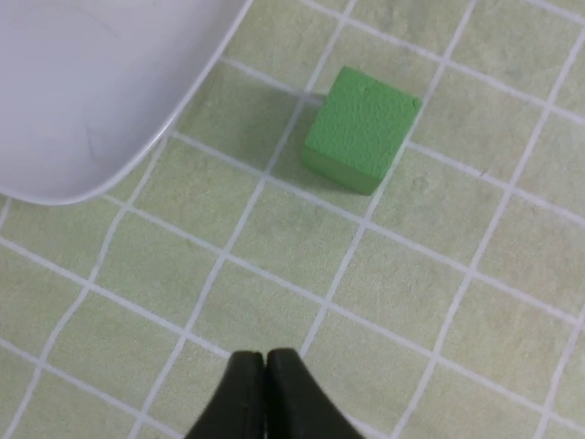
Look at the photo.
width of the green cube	0.034 m.
